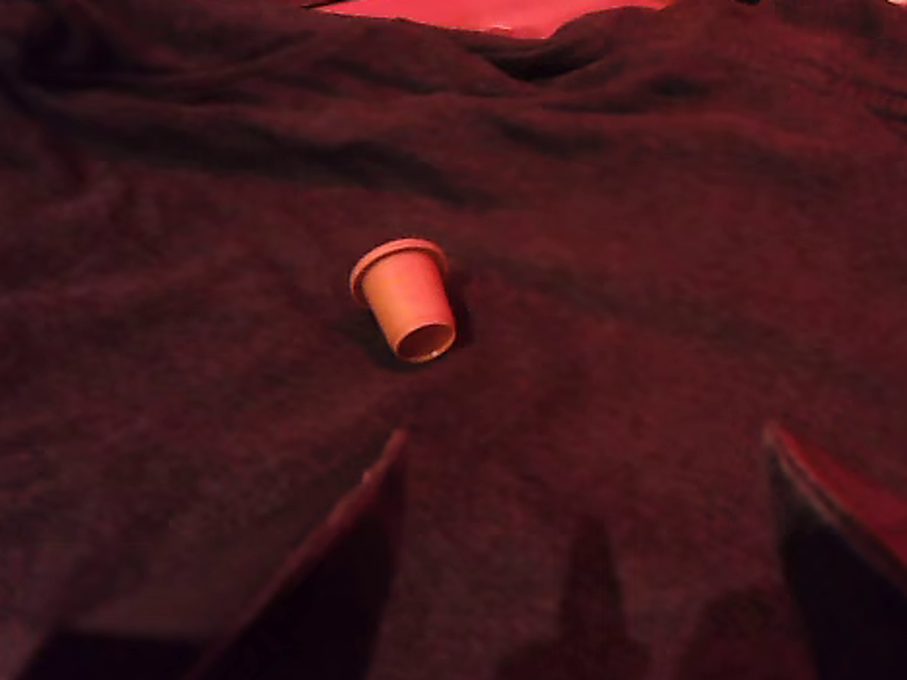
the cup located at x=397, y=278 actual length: 36 millimeters.
